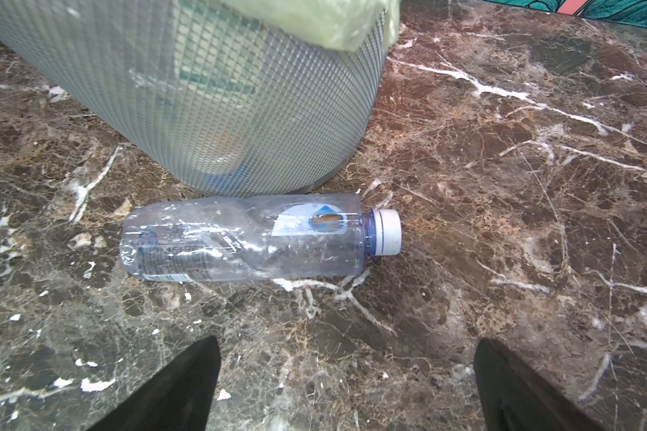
1. If we keep only the pixel columns to the right of the bottle located at (263, 237)'s center, is the white cap located at (386, 216)'s center kept?
[A] yes
[B] no
A
2. If a robot asked for the leftmost of the white cap located at (386, 216) and the bottle located at (263, 237) picked the white cap located at (386, 216), did it make a mistake?
[A] yes
[B] no
A
